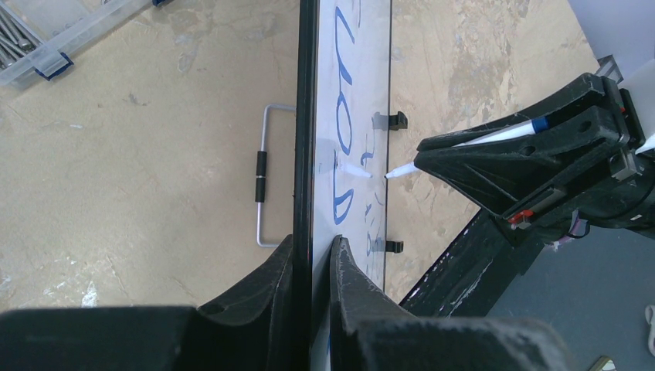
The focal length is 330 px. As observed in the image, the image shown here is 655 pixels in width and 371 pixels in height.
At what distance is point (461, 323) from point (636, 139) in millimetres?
226

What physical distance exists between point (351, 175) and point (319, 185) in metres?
0.062

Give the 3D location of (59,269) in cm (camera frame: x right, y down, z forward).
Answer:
(-24.3, 7.2, 29.1)

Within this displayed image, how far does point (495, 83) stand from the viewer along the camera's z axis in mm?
488

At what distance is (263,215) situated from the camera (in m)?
0.357

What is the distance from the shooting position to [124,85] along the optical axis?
311 millimetres

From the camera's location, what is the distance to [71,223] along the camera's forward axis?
0.295 m

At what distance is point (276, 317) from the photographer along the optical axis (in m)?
0.079

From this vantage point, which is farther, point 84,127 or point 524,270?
point 524,270

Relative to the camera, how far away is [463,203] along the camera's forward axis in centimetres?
46.3

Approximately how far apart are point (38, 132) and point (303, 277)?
1.037 ft

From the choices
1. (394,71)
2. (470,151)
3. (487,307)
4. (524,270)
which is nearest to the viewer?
(470,151)

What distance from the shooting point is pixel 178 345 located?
36mm

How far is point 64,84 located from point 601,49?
791 mm

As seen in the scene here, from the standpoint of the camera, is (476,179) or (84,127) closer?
(476,179)

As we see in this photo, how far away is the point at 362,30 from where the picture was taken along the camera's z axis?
0.208 m

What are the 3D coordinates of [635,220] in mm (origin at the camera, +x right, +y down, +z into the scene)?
(206, 22, 224)
